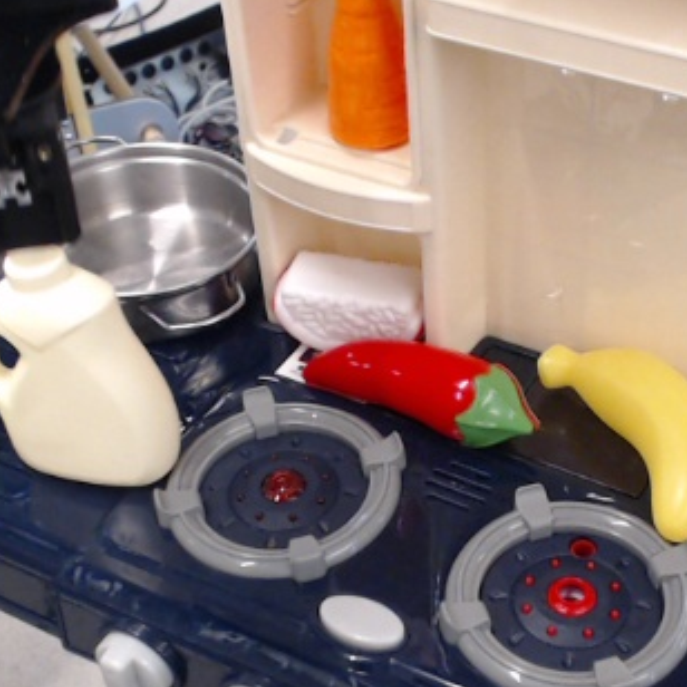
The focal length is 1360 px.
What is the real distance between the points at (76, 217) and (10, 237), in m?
0.021
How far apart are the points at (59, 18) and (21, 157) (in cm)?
3.7
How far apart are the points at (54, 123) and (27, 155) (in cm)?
1.1
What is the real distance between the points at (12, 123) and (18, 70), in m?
0.014
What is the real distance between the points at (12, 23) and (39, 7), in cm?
0.8
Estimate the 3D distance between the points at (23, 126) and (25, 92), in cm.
7.8
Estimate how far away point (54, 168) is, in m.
0.357
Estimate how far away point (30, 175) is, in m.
0.356
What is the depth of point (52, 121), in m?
0.350
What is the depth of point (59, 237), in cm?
38.7
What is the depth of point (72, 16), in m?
0.349
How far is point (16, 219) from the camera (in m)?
0.378
